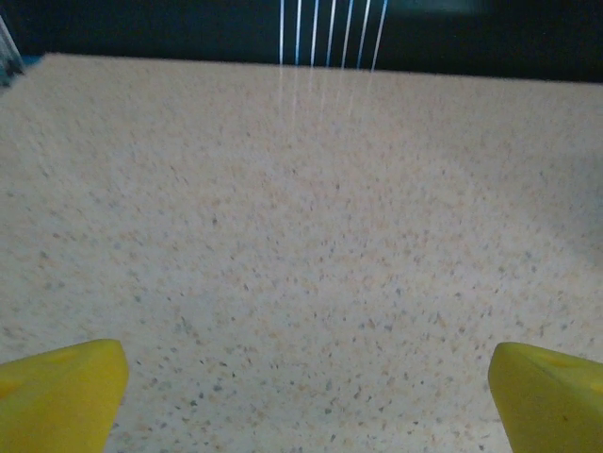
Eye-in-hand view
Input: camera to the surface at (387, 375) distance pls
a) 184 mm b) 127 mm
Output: a)
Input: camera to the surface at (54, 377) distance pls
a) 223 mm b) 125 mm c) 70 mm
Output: c)
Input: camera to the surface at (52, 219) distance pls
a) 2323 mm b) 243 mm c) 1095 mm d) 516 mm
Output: b)
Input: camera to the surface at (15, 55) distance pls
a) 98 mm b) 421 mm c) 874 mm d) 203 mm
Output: b)
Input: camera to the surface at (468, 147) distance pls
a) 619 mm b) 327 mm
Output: b)
